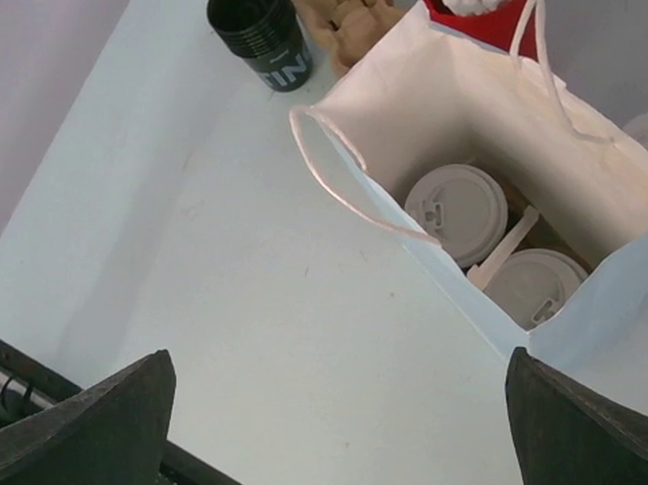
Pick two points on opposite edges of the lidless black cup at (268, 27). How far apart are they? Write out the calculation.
True size ≈ 8.2 cm
Edge pixels: (232, 52), (295, 10)
Size in the image = √((295 − 232)² + (52 − 10)²) = 76 px
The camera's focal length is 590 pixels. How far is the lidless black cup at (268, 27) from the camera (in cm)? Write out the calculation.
Distance = focal length × true size / size in the image = 590 × 8.2 / 76 = 63.7 cm
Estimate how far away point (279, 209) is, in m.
0.702
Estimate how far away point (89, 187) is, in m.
0.811
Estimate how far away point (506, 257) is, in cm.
46.4
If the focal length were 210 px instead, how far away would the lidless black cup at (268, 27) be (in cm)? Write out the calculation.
Distance = focal length × true size / size in the image = 210 × 8.2 / 76 = 22.7 cm
